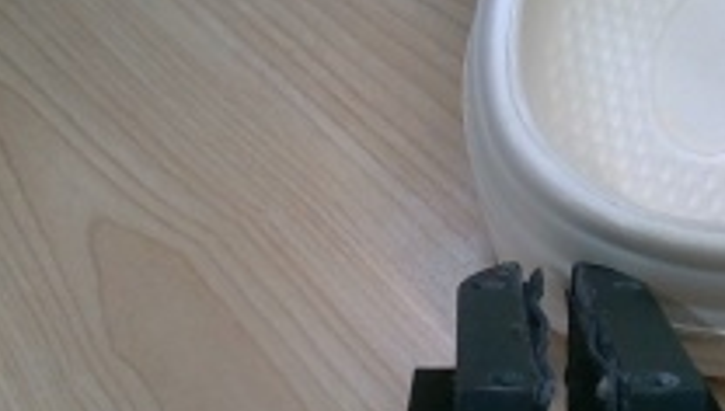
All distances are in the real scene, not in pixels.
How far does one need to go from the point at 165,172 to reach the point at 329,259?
47mm

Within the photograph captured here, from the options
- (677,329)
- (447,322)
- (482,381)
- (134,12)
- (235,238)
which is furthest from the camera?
(134,12)

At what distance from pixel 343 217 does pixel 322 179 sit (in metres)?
0.012

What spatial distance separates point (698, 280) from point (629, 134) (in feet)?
0.076

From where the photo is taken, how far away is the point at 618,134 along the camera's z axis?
10.1 centimetres

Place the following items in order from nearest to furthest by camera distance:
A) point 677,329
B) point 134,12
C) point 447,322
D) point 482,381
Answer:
1. point 482,381
2. point 677,329
3. point 447,322
4. point 134,12

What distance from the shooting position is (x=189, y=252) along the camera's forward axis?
0.169 metres

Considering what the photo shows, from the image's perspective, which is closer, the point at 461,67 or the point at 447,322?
the point at 447,322

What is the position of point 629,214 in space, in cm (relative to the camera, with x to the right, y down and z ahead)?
(3.2, 0.1, 8.8)

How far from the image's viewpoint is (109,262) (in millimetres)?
173

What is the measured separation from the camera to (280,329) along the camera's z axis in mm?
154

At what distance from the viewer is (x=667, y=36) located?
0.353 feet

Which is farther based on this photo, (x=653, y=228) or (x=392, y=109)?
(x=392, y=109)

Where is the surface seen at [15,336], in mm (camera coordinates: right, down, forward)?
(-71, 28, 168)

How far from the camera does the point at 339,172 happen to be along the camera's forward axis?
171 mm

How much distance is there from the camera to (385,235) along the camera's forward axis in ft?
0.524

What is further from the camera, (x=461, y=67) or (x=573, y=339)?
(x=461, y=67)

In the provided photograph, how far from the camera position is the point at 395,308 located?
0.150m

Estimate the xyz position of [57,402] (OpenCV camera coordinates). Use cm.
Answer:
(-5.9, 3.9, 15.8)

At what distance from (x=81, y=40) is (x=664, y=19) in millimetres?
154

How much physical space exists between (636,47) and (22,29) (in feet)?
0.554

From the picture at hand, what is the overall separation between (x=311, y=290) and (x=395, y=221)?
2.3 cm

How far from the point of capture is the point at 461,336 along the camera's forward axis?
84mm
